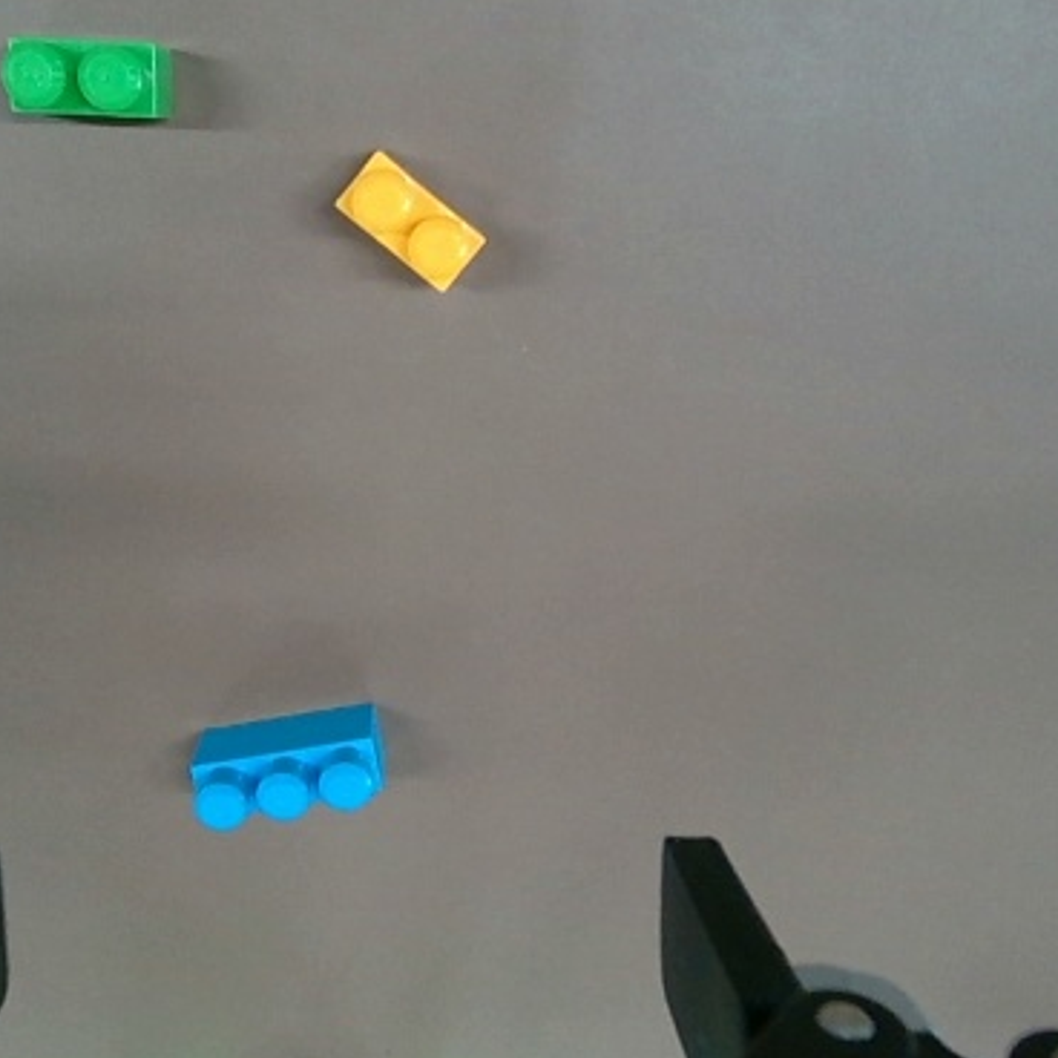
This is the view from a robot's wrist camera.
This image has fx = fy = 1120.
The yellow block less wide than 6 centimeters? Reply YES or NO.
YES

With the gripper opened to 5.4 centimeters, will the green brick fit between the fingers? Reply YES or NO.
YES

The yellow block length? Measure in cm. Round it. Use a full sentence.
The real-world length of the yellow block comes to approximately 6 centimeters.

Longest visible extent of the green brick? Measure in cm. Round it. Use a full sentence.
Tip to tip, the green brick measures about 7 centimeters.

